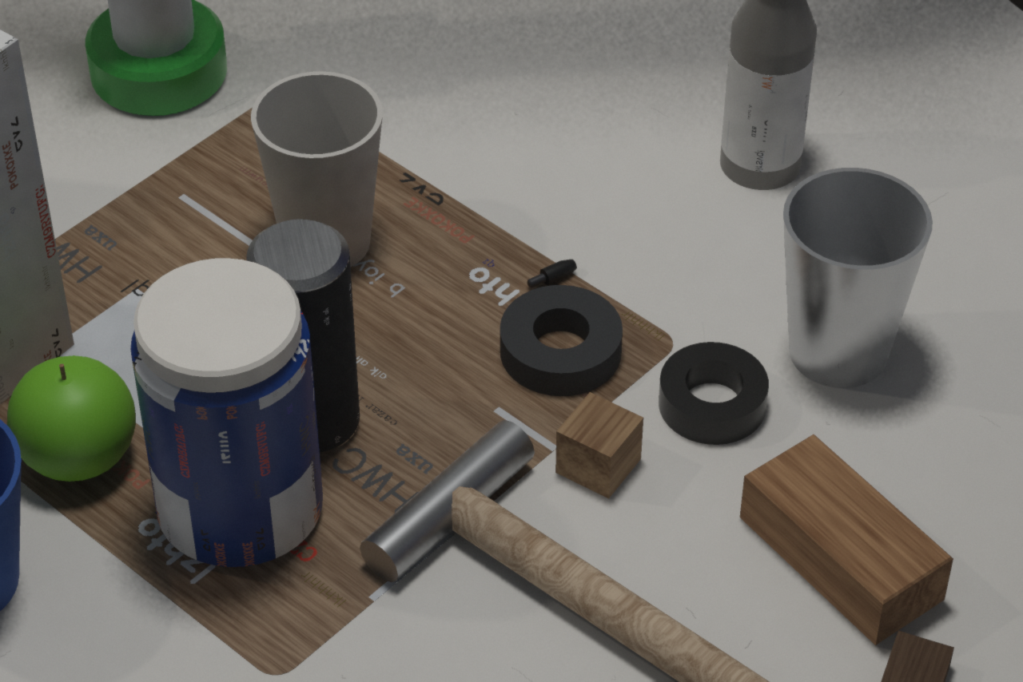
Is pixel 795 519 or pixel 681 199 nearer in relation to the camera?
pixel 795 519

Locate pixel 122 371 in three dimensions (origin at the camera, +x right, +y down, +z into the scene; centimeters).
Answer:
(-21.9, 1.7, 137.7)

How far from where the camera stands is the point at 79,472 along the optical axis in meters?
1.293

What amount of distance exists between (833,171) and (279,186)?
0.311 meters

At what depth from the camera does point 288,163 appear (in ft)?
4.461

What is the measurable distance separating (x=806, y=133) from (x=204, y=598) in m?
0.501

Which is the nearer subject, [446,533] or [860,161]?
[446,533]

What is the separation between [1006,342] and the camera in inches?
54.95

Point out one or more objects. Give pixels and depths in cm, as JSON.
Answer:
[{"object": "block", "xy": [845, 538], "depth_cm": 124.9}]

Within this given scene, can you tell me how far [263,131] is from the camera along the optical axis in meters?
1.393

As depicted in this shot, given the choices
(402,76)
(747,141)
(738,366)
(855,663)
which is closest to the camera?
(855,663)

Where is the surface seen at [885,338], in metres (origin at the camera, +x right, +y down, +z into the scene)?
(0.206, -0.002, 1.345)

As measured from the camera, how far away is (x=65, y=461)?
1285 mm

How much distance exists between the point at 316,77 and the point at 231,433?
285 millimetres

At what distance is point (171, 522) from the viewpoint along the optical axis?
1.267 meters

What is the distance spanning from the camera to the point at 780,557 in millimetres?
1286

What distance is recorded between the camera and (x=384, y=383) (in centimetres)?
137.2

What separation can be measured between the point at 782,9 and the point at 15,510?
0.519 metres
